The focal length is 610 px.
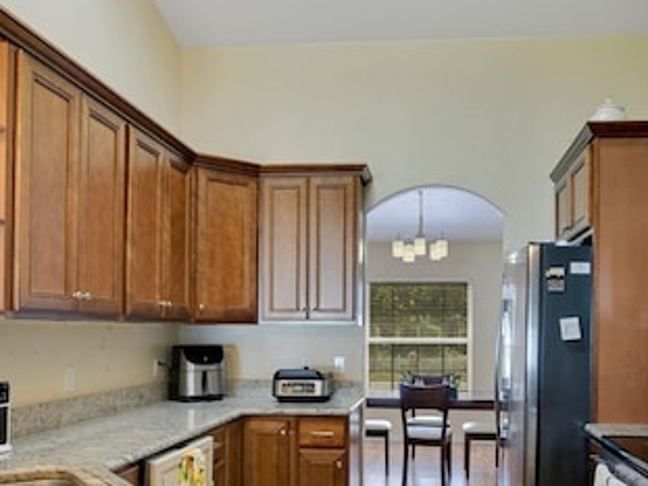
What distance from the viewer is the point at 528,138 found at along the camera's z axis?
4079mm

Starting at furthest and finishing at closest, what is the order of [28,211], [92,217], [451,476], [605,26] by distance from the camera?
[451,476] > [605,26] > [92,217] > [28,211]

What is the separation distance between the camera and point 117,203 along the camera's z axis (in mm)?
2858

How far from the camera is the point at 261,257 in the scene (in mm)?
3929

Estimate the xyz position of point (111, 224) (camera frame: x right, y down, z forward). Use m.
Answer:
(-0.92, -0.07, 2.79)

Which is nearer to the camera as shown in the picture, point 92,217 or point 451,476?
point 92,217

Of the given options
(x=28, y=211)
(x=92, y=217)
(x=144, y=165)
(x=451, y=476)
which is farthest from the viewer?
(x=451, y=476)

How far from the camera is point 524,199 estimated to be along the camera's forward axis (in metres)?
4.03

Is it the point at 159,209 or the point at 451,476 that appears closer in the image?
the point at 159,209

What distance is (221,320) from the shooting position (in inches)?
149

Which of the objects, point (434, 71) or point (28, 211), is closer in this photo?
point (28, 211)

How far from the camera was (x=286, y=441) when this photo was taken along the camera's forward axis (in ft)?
11.0

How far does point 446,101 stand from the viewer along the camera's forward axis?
4219 millimetres

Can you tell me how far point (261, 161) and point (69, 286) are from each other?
212 cm

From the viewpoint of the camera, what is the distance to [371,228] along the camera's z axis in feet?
25.9

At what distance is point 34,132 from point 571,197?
2.61m

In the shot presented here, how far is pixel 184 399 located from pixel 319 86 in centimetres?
227

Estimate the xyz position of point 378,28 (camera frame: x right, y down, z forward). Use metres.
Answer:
(0.37, -1.38, 4.20)

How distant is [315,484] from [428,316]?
5357 millimetres

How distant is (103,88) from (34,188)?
2.14 ft

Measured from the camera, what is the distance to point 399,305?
338 inches

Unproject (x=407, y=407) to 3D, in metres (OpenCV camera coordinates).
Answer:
(0.76, 1.49, 5.36)

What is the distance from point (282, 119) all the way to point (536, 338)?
2.35 meters
